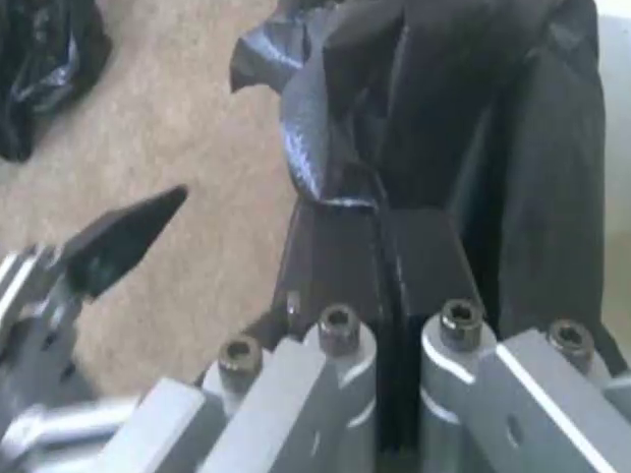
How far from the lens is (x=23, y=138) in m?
0.725

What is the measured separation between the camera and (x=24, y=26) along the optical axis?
71.3cm

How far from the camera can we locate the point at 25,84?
2.304 ft

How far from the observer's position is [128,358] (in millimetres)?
571

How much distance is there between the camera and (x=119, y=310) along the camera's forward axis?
1.957 ft

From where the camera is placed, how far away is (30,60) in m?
0.707
